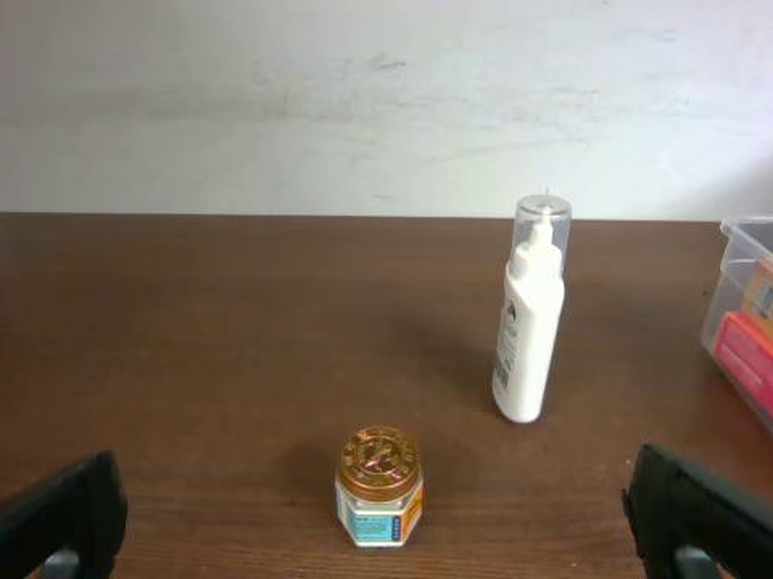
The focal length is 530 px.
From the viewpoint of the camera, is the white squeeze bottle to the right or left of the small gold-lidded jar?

Right

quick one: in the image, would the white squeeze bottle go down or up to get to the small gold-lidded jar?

Down

